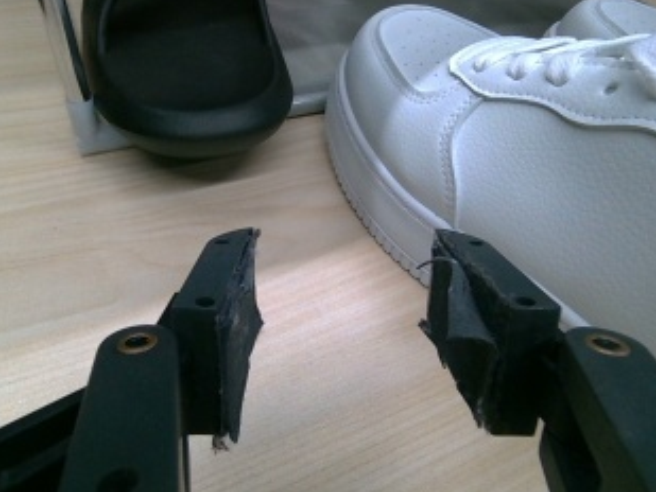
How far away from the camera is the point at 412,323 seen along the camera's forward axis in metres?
0.173

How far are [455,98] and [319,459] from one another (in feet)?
0.424

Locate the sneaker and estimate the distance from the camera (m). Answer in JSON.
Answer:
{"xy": [578, 149], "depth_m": 0.133}

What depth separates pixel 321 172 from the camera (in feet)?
0.738

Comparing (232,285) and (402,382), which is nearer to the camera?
(232,285)

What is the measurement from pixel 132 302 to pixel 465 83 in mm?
143

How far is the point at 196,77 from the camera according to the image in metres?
0.199

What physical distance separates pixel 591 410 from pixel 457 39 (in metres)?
0.181

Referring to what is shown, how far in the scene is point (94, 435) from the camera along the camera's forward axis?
0.051m

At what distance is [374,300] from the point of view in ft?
0.581

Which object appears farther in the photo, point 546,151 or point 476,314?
point 546,151

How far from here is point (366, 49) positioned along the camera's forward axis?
0.207 meters

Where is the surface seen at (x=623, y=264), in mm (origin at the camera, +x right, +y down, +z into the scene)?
(77, 5, 125)

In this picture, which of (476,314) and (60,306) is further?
(60,306)

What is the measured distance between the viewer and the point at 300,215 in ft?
0.664

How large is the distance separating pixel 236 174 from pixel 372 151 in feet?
0.217

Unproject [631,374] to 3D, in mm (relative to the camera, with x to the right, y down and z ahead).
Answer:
(41, 17, 64)

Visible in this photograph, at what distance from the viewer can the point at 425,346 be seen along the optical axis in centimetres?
16.6
